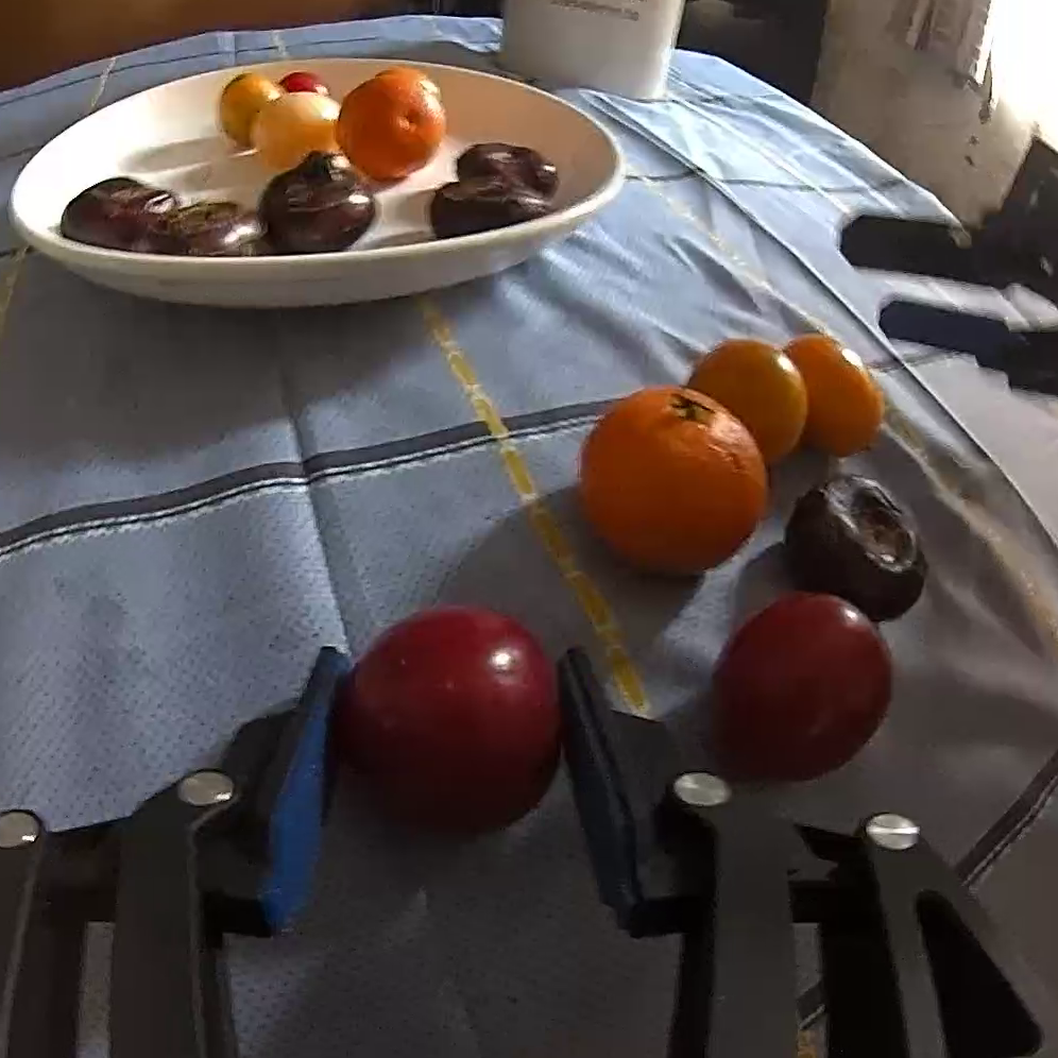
<question>Compared to the dark purple fruit at <492, 158>, is the white oval plate at <161, 135> more to the left or to the right in this photo?</question>
<answer>left</answer>
<question>Fingers open to 20 mm. Is the red fruit at <445, 715> narrow enough for them?</question>
<answer>no</answer>
<question>Relative to the red fruit at <445, 715>, is the dark purple fruit at <492, 158> closer to or farther from the camera?</question>
<answer>farther</answer>
<question>For the white oval plate at <161, 135> to reach the red fruit at <445, 715>, which vertical direction in the image does it need to move?</question>
<answer>down</answer>
<question>left or right: which way does the white oval plate at <161, 135> go to reach the red fruit at <445, 715>?</question>
<answer>right</answer>
<question>If someone dragged the red fruit at <445, 715> to the white oval plate at <161, 135>, would that drag bring the object closer to the camera or farther from it?</question>
<answer>farther</answer>
